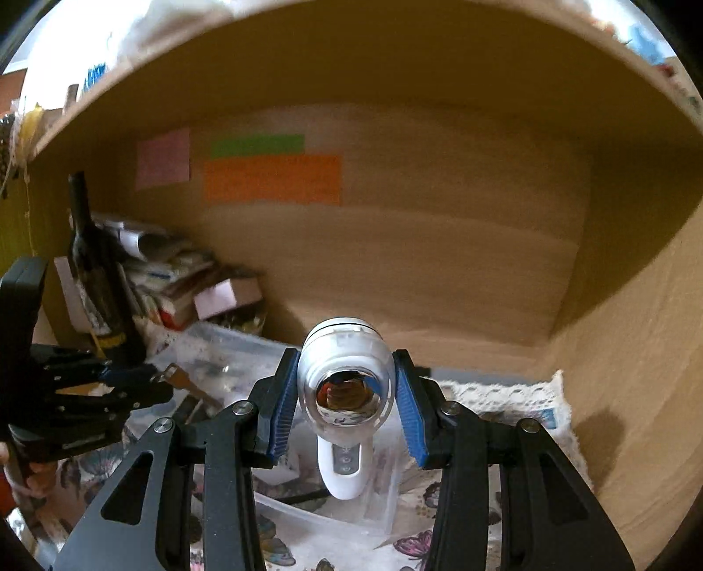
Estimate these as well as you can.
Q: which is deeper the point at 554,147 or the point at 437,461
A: The point at 554,147, by depth.
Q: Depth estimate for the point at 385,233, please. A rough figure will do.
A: Roughly 32 cm.
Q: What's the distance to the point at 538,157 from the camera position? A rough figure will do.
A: 22 cm.
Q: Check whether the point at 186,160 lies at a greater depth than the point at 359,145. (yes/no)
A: yes
